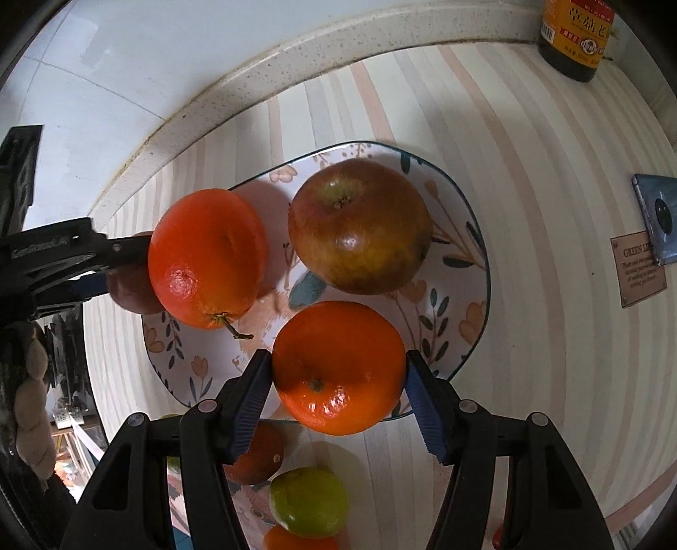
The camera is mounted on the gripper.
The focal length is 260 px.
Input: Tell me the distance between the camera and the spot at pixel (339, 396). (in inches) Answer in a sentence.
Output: It's 3.7 inches away.
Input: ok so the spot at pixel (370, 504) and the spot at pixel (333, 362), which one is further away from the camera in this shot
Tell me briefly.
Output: the spot at pixel (370, 504)
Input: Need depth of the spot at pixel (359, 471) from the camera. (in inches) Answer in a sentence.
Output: It's about 5.9 inches away.
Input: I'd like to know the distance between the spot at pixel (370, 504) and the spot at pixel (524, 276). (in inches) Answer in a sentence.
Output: The distance is about 7.5 inches.
